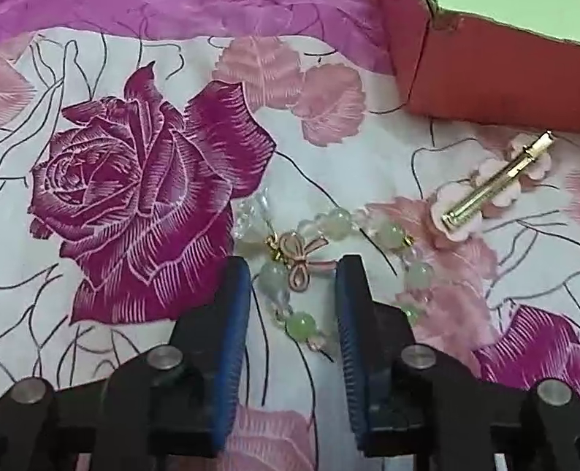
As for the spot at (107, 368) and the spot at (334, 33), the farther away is the spot at (334, 33).
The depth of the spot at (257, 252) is 125 millimeters.
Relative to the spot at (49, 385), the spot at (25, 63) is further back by 87 millimeters.
